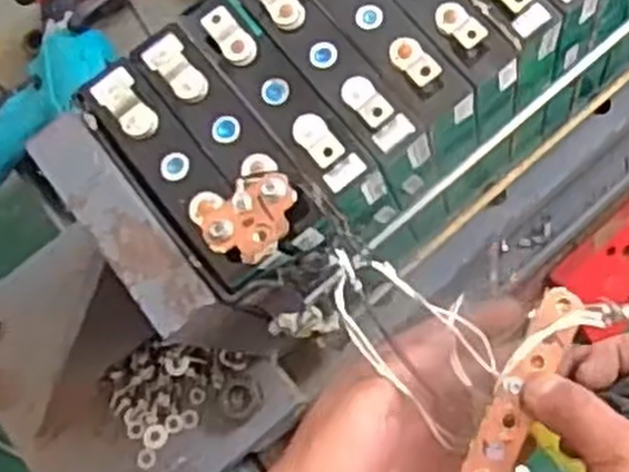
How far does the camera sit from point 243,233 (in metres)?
0.421

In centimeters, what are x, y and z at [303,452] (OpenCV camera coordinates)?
(-0.3, 9.9, 42.8)

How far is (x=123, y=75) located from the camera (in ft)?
1.523

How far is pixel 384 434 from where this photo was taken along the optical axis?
426 millimetres

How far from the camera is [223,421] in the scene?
610mm

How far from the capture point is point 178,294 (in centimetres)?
43.4

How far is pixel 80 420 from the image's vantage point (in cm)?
61.9

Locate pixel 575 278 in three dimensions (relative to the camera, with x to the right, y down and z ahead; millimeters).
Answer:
(364, 62, 1186)

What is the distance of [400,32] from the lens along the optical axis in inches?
17.40

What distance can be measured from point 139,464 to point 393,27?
0.337 metres

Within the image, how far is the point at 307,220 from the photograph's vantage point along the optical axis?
17.43 inches

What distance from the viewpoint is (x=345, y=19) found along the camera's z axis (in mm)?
449

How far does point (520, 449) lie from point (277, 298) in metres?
0.146

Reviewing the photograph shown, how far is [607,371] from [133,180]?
25.2 cm

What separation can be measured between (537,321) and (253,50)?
20.0 centimetres

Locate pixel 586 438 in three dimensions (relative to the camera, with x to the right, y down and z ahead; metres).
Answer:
(0.121, 0.090, 0.383)
